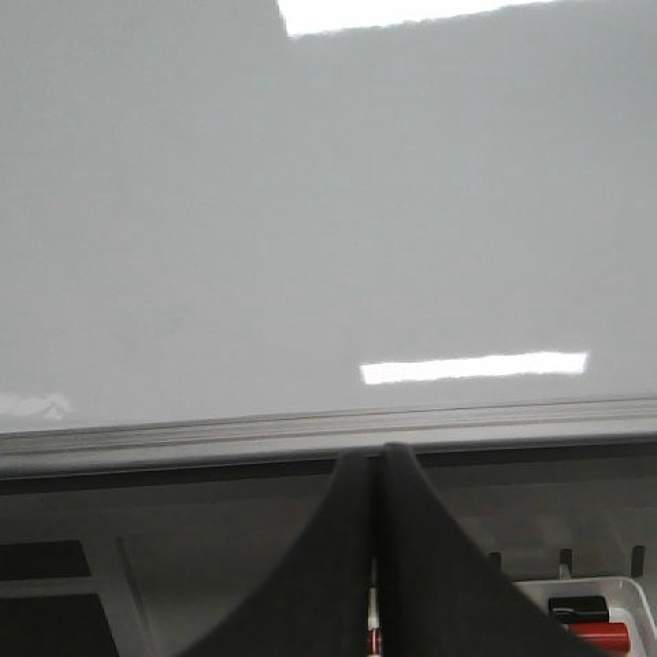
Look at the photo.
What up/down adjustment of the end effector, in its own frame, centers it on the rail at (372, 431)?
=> Down by 8.7 centimetres.
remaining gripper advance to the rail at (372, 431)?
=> About 16.9 centimetres.
